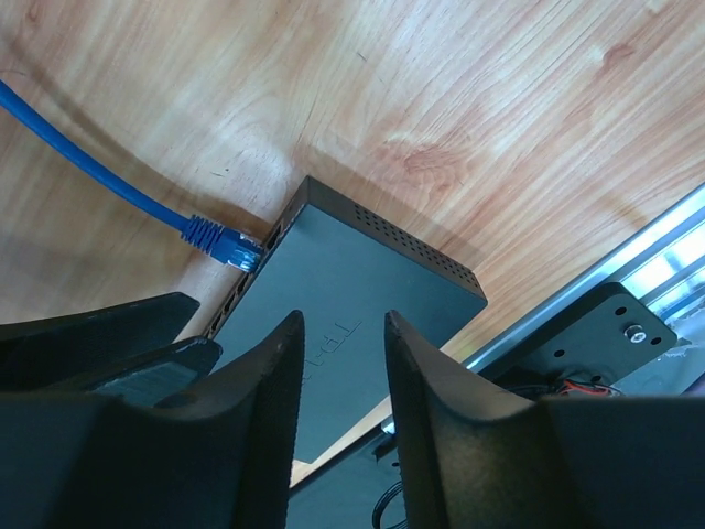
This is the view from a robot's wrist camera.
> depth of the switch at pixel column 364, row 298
0.192 meters
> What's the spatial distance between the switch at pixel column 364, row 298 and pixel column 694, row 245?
0.175 meters
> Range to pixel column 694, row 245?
0.217 meters
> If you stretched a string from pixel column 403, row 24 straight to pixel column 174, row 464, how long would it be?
0.155 meters
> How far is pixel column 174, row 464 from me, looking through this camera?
0.043 meters
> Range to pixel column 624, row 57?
0.162 meters
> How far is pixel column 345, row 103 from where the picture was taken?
0.166 meters
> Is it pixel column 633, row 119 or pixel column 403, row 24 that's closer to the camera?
pixel column 403, row 24
